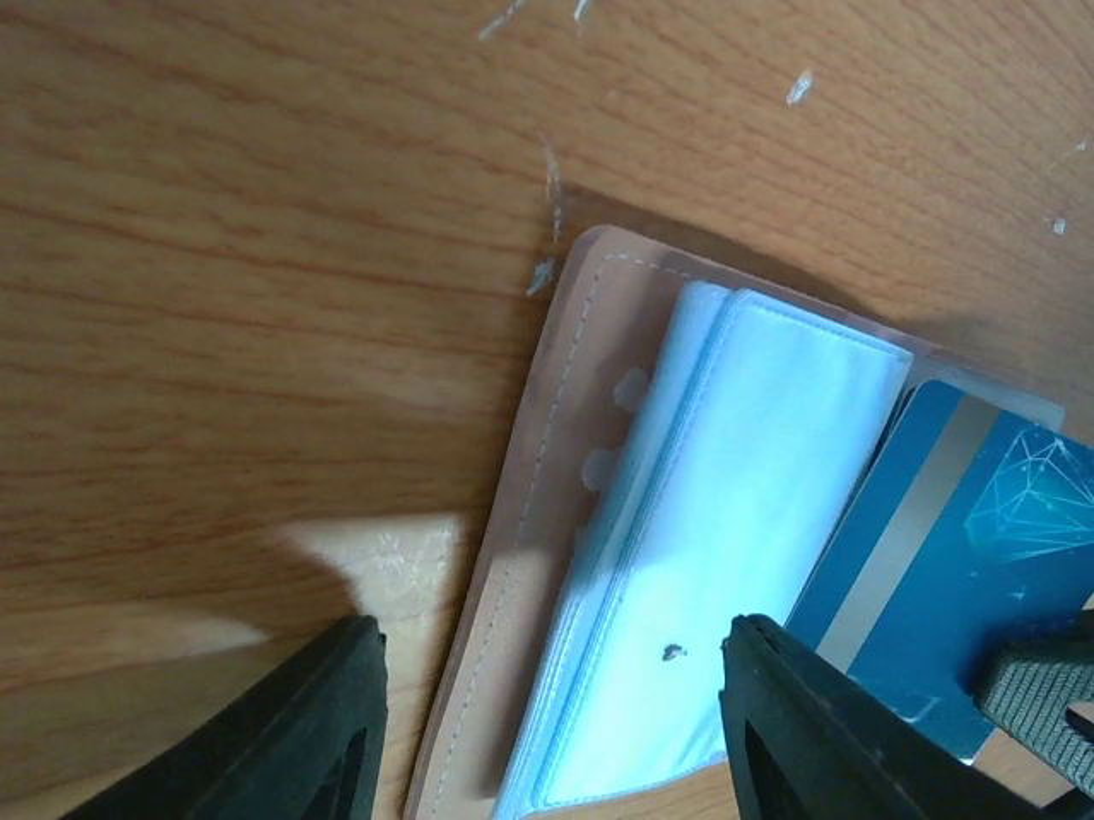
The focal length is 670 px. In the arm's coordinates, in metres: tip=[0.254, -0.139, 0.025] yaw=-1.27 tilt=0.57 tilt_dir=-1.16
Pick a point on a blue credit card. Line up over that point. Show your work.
Blue credit card: pixel (959, 554)
Spot straight below the gripper: (506, 607)
Offset right in the image ≈ 0.095 m
Offset up in the image ≈ -0.012 m, after correcting for the viewing angle (in raw pixels, the point is above the landing spot)
Image right, in the arm's axes = (cos(yaw), sin(yaw)) = (cos(-1.27), sin(-1.27)) = (0.296, -0.955)
Image up, in the arm's axes = (-sin(yaw), cos(yaw)) = (0.955, 0.296)
Move = offset right * image right + offset up * image up = 0.095 * (0.296, -0.955) + (-0.012) * (0.955, 0.296) = (0.017, -0.094) m
New position = tip + move = (0.254, -0.139) + (0.017, -0.094) = (0.271, -0.233) m
Distance to move = sqrt(0.017^2 + (-0.094)^2) = 0.096 m
Lined up before moving (within 0.02 m)? 0.096 >= 0.02, so no
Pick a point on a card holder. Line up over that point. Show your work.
Card holder: pixel (770, 402)
Spot straight below the gripper: (506, 607)
Offset right in the image ≈ 0.043 m
Offset up in the image ≈ 0.028 m
Image right, in the arm's axes = (cos(yaw), sin(yaw)) = (cos(-1.27), sin(-1.27)) = (0.296, -0.955)
Image up, in the arm's axes = (-sin(yaw), cos(yaw)) = (0.955, 0.296)
Move = offset right * image right + offset up * image up = 0.043 * (0.296, -0.955) + 0.028 * (0.955, 0.296) = (0.039, -0.033) m
New position = tip + move = (0.254, -0.139) + (0.039, -0.033) = (0.293, -0.172) m
Distance to move = sqrt(0.039^2 + (-0.033)^2) = 0.051 m
Lined up before moving (within 0.02 m)? 0.051 >= 0.02, so no
